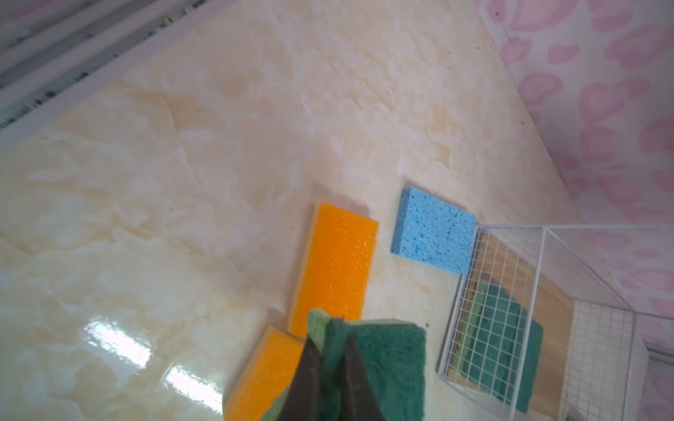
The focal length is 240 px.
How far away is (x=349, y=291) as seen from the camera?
0.749ft

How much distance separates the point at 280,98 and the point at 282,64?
3.2 centimetres

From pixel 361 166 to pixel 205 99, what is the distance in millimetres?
161

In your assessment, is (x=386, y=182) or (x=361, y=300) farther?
(x=386, y=182)

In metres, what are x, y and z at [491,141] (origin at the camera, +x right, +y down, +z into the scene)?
(0.257, -0.101, 0.370)

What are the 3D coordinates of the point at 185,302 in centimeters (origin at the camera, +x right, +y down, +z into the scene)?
(-11.4, 6.9, 18.8)

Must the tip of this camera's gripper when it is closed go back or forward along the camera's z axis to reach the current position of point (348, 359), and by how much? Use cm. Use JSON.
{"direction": "back", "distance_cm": 1.8}

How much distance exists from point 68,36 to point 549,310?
2.189 feet

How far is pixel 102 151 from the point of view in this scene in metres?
0.171

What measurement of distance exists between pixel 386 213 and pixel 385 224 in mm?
12

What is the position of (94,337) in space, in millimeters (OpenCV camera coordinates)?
(-164, 83, 165)

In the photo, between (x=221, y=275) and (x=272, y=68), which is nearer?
(x=221, y=275)

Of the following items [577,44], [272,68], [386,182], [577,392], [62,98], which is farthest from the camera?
[577,392]

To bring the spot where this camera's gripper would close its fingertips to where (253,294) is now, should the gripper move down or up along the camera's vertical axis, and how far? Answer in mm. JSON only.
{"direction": "down", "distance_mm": 19}

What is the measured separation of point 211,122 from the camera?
202 millimetres

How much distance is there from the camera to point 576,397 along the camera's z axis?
446mm

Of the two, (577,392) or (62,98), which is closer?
(62,98)

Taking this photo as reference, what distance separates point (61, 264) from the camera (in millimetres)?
159

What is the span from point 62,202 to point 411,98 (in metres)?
0.345

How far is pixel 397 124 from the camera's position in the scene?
11.40 inches

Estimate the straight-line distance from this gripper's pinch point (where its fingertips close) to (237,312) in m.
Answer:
0.138

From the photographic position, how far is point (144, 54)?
186 mm

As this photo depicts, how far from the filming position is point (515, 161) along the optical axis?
39.5 centimetres

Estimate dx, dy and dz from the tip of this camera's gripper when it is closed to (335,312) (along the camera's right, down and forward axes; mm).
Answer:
(7, 38, 127)

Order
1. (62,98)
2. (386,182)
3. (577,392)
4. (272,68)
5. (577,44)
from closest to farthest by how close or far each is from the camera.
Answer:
(62,98)
(272,68)
(386,182)
(577,44)
(577,392)

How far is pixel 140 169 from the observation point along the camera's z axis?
0.591 feet

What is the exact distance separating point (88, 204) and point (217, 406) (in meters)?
0.176
